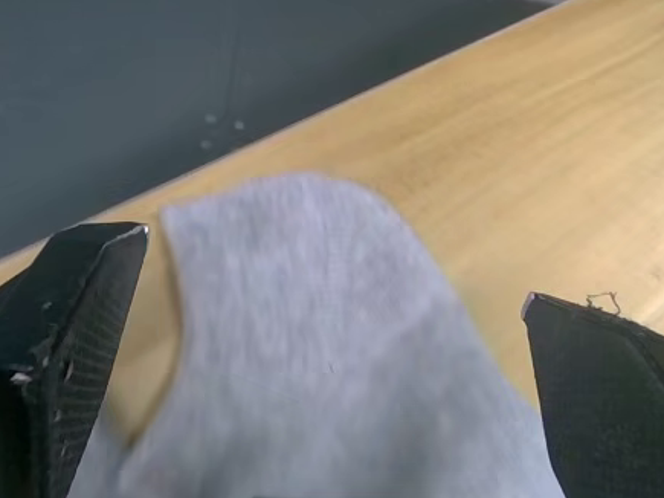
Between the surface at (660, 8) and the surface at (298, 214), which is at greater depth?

surface at (660, 8)

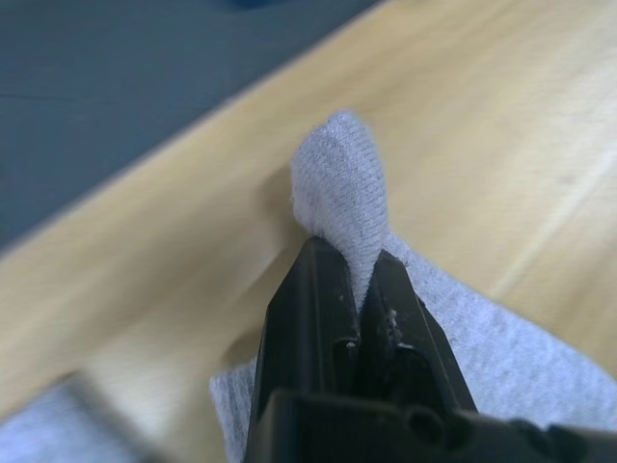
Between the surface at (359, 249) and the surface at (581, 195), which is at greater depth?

surface at (581, 195)

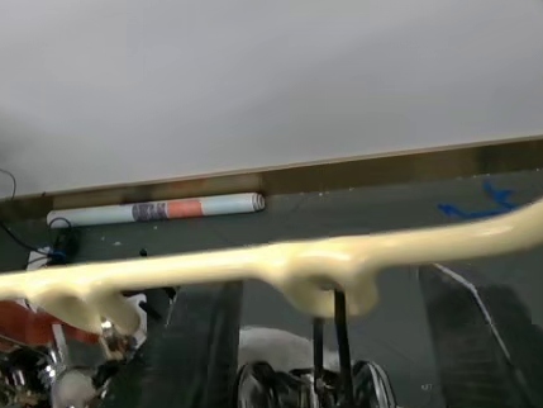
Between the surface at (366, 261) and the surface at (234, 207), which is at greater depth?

surface at (234, 207)

